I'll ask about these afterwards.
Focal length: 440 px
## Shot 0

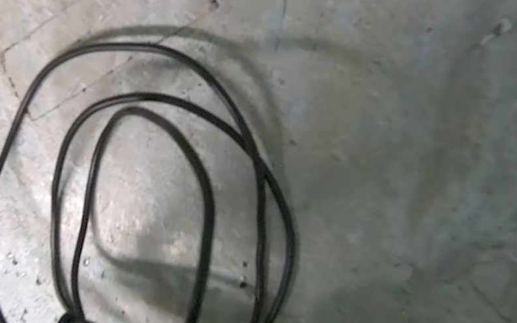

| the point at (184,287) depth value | 4.4 inches |
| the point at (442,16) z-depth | 3.5 inches |
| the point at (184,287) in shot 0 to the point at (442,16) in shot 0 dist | 3.1 inches |
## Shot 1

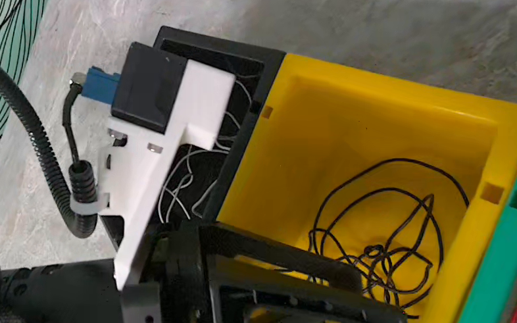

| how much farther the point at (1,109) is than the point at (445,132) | 16.9 inches |
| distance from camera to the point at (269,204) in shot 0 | 4.0 inches |
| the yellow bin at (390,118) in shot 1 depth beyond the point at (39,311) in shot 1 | 3.1 inches |
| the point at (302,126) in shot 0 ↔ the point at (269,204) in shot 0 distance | 0.7 inches |
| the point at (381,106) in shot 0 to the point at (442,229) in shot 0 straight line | 1.0 inches |
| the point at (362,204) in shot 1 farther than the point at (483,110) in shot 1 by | 3.8 inches |
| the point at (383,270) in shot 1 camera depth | 11.4 inches |
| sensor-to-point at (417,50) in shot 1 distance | 12.3 inches |
